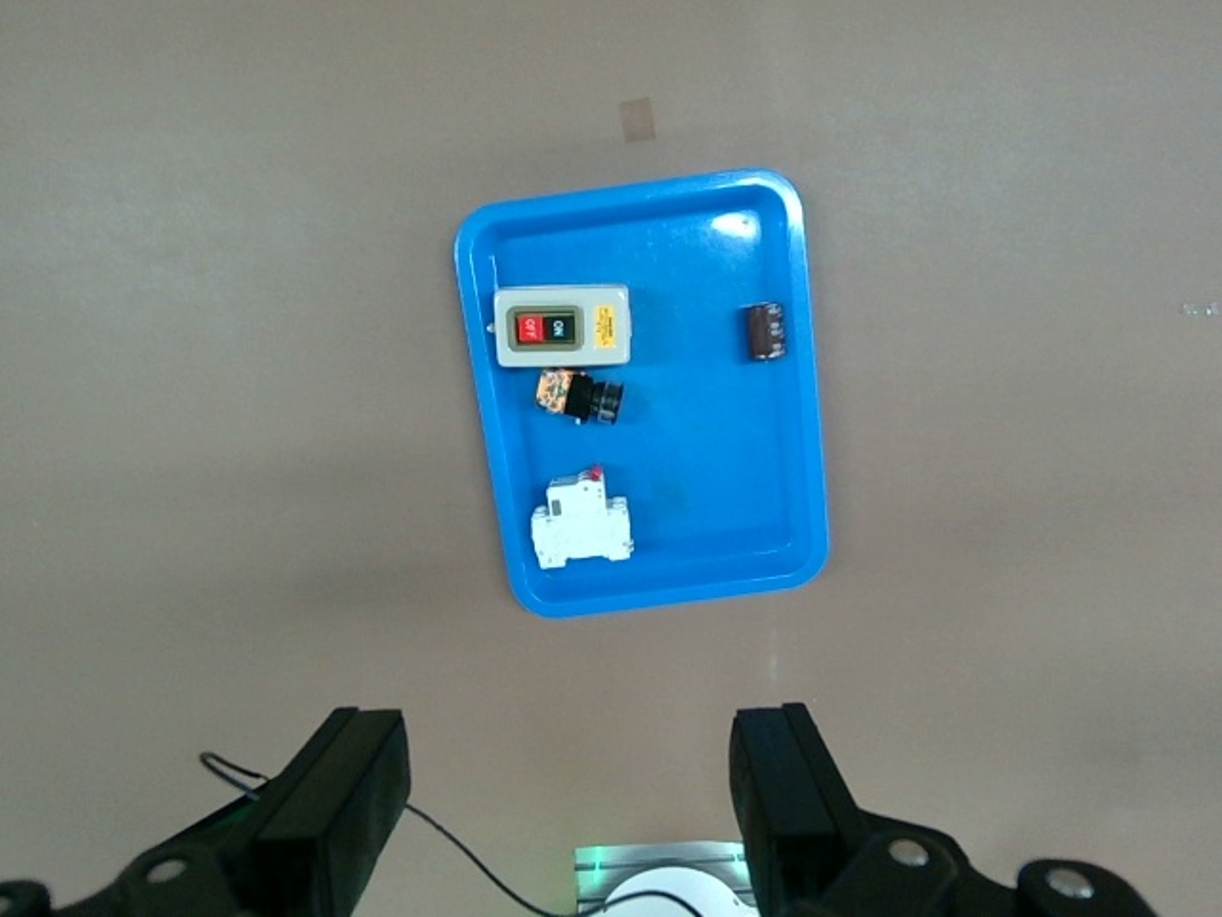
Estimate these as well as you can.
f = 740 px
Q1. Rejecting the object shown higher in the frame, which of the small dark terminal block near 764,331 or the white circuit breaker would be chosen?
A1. the white circuit breaker

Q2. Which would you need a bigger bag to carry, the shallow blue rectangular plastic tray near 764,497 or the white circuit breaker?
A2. the shallow blue rectangular plastic tray

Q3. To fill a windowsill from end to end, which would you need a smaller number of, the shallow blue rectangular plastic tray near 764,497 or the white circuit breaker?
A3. the shallow blue rectangular plastic tray

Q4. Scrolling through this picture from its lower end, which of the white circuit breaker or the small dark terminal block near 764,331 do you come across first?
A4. the white circuit breaker

